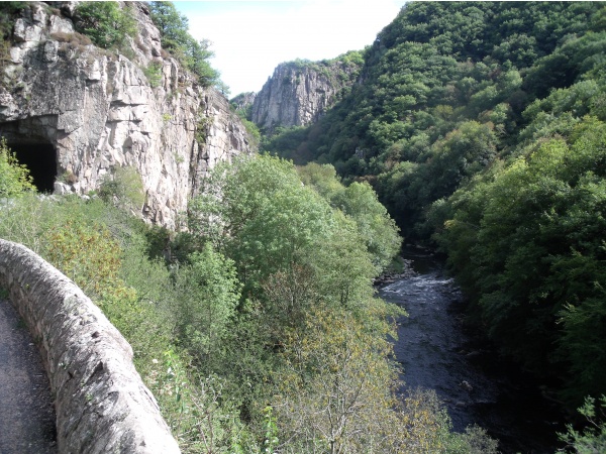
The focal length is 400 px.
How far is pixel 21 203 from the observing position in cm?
1752

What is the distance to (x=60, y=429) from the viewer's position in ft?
17.4

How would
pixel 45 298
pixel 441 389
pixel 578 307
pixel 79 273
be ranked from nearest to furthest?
pixel 45 298, pixel 79 273, pixel 578 307, pixel 441 389

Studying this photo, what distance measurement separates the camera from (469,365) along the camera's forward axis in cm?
2159

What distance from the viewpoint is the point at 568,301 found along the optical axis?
57.8 feet

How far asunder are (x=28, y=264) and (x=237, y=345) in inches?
341

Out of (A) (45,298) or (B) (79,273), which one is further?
(B) (79,273)

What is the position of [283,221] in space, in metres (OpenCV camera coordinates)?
(-1.06, -0.30, 21.64)

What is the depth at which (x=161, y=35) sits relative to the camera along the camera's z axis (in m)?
41.9

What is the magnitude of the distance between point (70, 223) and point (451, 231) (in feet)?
93.6

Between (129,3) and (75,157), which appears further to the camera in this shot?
(129,3)

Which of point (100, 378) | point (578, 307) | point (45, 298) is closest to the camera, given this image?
point (100, 378)

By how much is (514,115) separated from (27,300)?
66.1 metres

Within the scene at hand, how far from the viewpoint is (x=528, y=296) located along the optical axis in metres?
20.3

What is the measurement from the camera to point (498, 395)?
1878cm

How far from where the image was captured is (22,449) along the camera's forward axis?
5398 mm

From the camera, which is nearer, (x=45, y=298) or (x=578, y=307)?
(x=45, y=298)

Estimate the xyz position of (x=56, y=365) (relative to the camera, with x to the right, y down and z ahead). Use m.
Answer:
(-3.87, 2.18, 6.32)

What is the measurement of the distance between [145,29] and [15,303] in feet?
114

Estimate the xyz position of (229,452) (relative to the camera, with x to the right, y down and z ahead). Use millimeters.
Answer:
(-1204, 3712, 6629)

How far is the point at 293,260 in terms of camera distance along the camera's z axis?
20.9m

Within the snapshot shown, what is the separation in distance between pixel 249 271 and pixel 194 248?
19.0 feet

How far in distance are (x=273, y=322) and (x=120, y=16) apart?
28.2 meters
